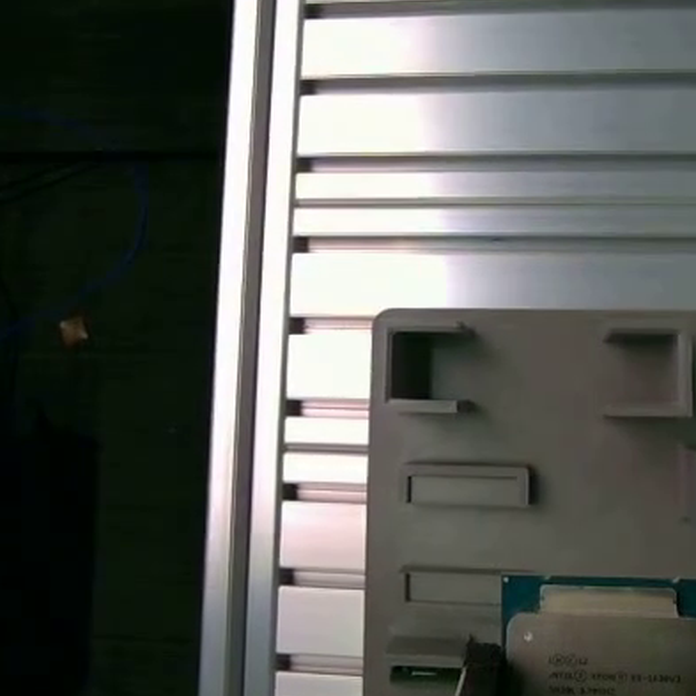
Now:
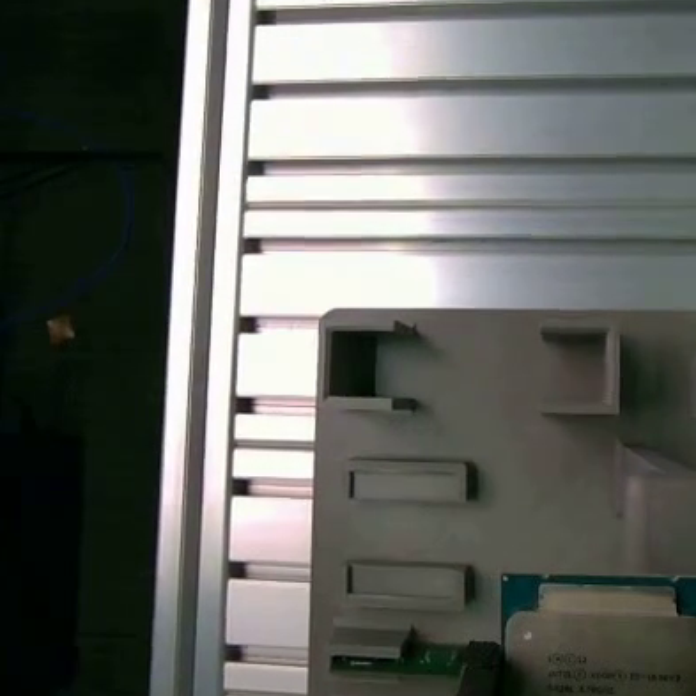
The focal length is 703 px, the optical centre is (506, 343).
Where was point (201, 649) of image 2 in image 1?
[250, 658]
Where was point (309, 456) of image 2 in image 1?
[361, 459]
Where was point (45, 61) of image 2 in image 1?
[58, 60]
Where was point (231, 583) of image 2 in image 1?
[281, 590]
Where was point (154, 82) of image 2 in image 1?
[168, 82]
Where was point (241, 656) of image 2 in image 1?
[292, 665]
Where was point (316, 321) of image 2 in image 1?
[368, 321]
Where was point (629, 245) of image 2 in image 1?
[690, 243]
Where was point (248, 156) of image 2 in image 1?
[297, 153]
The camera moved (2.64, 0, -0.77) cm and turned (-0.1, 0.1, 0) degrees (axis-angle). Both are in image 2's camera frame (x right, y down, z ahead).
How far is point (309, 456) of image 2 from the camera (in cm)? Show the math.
Same point in image 1: (361, 459)
Lens distortion: small
Corrected for the turn = (361, 459) rotated by (0.1, -0.1, 0) degrees = (360, 458)
Parallax in x = 360 - 309 = 51 px
Pixels from centre = 360 - 506 = -146 px
Depth = (focal length * move right - pixels from centre * move ahead) / parallax = (703 * 2.64 - (-146) * (-0.77)) / 51 = (1855.92 - 112.42) / 51 = 1743.5 / 51 = 34.2 cm
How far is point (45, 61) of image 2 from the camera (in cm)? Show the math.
Same point in image 1: (58, 60)
Lens distortion: too large to triangulate
Depth ~ 128.1 cm
